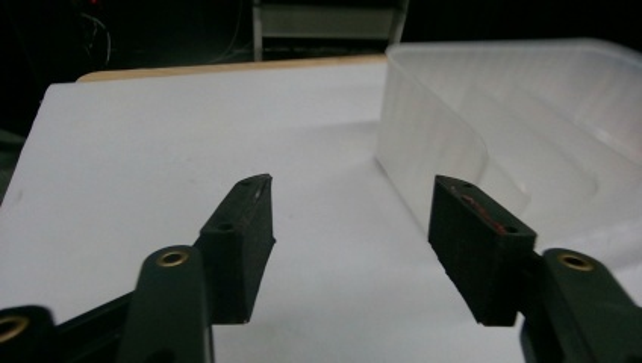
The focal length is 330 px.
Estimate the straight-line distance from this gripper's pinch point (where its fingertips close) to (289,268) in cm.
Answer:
11.5

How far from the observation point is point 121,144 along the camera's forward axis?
0.278m

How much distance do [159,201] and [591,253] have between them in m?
0.336

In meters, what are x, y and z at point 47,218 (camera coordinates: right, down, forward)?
(-0.179, 0.024, 0.213)

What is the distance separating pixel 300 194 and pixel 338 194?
1.25 inches

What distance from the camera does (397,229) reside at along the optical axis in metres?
0.253

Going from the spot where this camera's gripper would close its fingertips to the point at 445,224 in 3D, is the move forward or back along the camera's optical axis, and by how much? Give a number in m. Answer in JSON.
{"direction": "back", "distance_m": 0.022}

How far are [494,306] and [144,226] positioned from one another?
0.217 metres

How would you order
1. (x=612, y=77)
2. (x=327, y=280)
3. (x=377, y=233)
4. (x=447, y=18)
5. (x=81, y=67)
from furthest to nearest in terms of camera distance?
(x=447, y=18) → (x=81, y=67) → (x=612, y=77) → (x=377, y=233) → (x=327, y=280)

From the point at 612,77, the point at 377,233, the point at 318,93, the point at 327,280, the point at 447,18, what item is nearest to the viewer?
the point at 327,280

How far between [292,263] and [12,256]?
0.164 m

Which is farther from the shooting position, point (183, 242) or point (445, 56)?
point (445, 56)

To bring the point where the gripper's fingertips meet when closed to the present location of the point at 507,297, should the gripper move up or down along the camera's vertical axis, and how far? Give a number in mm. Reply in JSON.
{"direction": "down", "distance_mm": 18}

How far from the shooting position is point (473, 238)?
0.079 metres

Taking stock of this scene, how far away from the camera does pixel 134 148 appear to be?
277mm

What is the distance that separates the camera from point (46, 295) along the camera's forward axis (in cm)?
17.7

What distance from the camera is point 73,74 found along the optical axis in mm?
1172

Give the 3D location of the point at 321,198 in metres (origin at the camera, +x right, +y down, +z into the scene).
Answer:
(0.000, 0.014, 0.268)

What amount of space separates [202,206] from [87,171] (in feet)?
0.307

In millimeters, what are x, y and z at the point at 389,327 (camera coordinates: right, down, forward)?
(40, 86, 192)

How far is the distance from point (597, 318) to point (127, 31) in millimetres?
1852

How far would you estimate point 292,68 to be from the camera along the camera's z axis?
437 mm

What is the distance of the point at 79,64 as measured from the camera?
3.828ft

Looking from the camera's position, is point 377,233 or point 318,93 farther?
point 318,93

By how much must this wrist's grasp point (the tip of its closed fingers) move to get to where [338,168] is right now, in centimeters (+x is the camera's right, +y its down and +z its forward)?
(0.6, -1.9, 18.5)

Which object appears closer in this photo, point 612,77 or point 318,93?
point 612,77

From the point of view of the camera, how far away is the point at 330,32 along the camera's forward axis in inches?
65.94
